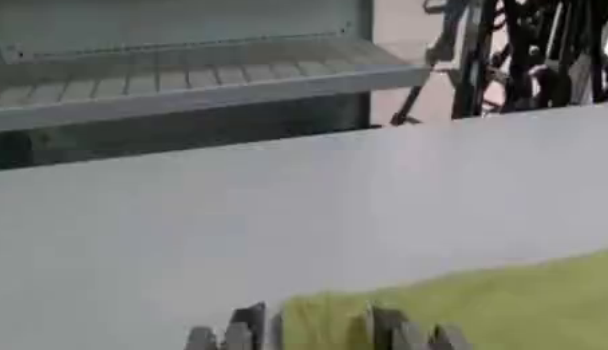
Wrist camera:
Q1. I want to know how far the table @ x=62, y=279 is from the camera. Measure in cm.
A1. Maybe 25.6 cm.

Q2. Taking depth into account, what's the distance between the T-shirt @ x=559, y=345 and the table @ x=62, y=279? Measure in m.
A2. Roughly 0.273 m.

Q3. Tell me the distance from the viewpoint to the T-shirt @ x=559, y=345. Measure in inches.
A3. Close to 8.3 in.

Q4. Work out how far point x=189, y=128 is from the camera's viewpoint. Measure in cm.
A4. It's roughly 113.9 cm from the lens.

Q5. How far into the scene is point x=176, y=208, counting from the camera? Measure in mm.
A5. Maybe 324 mm.

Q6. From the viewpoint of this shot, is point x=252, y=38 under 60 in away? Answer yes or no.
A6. yes

